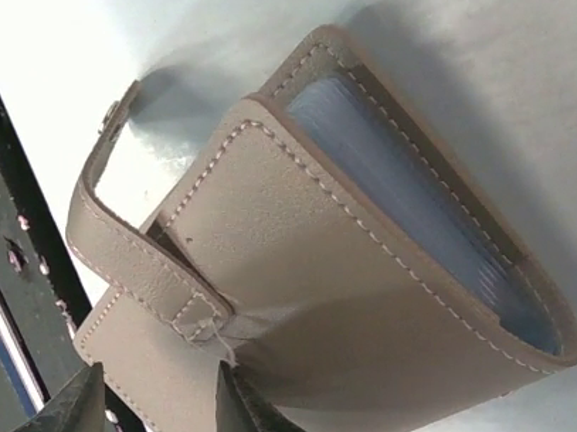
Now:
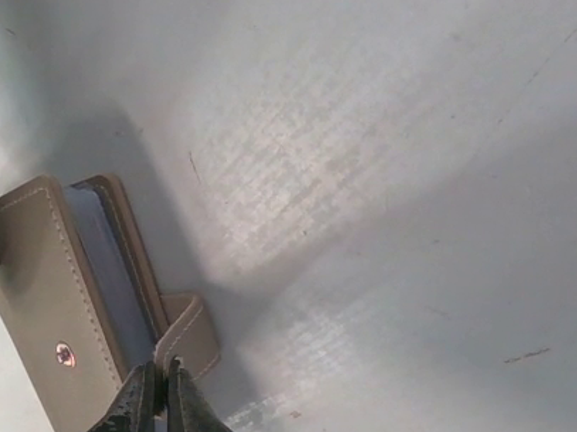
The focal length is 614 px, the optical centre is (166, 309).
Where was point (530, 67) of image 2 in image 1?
out of view
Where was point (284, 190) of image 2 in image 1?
out of view
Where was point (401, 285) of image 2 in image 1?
out of view
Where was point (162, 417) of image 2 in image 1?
on the gripper
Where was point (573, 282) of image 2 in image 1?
out of view
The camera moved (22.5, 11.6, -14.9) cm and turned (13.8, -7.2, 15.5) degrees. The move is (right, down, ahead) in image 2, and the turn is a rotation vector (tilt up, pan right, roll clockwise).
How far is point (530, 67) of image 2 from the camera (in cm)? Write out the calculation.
Match in image 1: out of view, so can't triangulate
Estimated depth ~ 10.4 cm
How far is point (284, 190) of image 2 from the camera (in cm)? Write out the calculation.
Match in image 1: out of view, so can't triangulate
Estimated depth ~ 14.7 cm
